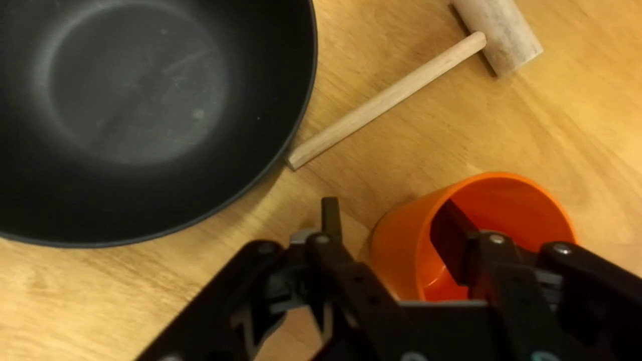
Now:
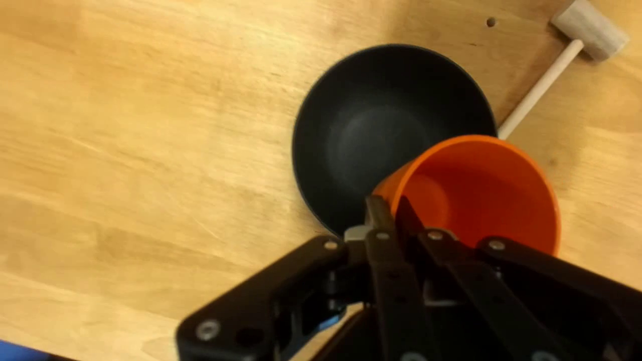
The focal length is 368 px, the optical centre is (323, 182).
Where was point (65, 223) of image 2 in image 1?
out of view
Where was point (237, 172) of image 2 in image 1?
out of view
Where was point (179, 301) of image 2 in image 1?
out of view
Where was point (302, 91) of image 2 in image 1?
out of view
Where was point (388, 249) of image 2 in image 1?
on the gripper
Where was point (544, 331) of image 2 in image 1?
on the gripper
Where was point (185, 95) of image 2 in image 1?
out of view
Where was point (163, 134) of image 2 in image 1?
out of view
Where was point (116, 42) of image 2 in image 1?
out of view
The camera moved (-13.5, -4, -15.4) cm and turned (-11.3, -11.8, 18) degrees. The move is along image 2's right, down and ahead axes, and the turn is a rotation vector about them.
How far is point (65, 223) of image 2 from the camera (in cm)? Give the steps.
Match in image 1: out of view, so can't triangulate
Estimated depth ≈ 38.7 cm
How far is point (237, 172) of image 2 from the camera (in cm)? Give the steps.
Match in image 1: out of view, so can't triangulate
Estimated depth ≈ 37.9 cm
